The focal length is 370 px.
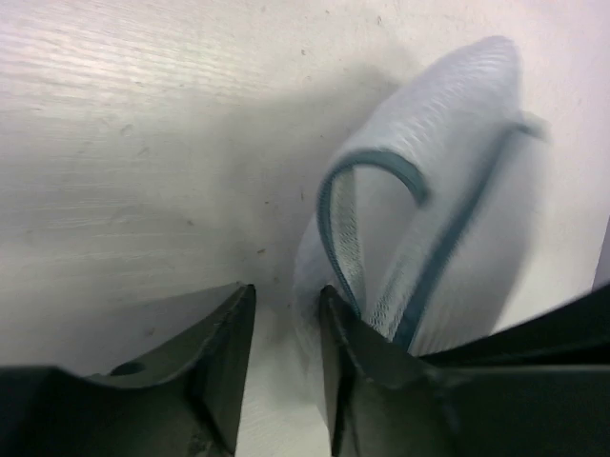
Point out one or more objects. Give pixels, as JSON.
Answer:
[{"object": "bag", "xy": [457, 190]}]

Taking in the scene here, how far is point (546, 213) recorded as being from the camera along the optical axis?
1.181 feet

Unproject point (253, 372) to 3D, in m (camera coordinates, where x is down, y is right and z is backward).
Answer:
(0.062, -0.025, -0.161)

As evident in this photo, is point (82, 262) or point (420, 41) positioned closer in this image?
point (82, 262)

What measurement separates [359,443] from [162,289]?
86mm

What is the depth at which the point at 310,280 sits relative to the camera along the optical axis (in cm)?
16.5

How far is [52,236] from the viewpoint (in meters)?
0.10

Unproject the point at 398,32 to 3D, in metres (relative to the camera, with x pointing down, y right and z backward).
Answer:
(-0.095, 0.042, -0.176)

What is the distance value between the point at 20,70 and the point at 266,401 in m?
0.15

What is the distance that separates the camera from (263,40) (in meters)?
0.13

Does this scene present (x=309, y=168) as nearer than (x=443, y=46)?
Yes

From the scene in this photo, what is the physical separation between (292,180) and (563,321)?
0.10 metres

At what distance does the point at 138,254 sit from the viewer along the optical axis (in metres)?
0.12

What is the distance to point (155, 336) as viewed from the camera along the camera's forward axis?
12.9 centimetres

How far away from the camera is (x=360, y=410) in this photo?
0.219 feet

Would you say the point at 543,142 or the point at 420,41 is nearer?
the point at 420,41

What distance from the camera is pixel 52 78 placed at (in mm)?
96

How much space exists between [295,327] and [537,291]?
333 millimetres
